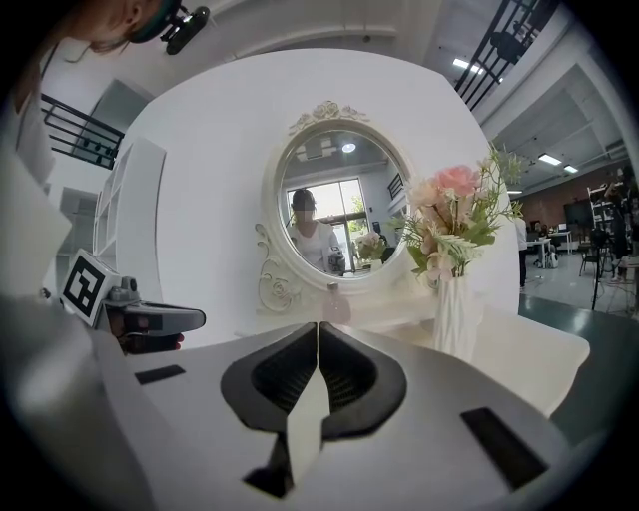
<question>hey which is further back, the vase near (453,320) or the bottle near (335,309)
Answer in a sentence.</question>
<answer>Between the bottle near (335,309) and the vase near (453,320), the one that lies farther from the camera is the bottle.</answer>
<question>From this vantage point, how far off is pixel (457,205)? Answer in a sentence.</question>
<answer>The camera is separated from pixel (457,205) by 11.9 cm.</answer>
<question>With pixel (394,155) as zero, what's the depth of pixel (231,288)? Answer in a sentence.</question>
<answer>In this image, pixel (231,288) is behind pixel (394,155) by roughly 8.5 cm.</answer>
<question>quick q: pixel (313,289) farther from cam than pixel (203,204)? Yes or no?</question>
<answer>No.</answer>
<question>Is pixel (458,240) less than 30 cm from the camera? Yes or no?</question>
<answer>Yes.</answer>
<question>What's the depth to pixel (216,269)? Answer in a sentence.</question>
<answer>Pixel (216,269) appears at a camera distance of 53.2 cm.</answer>
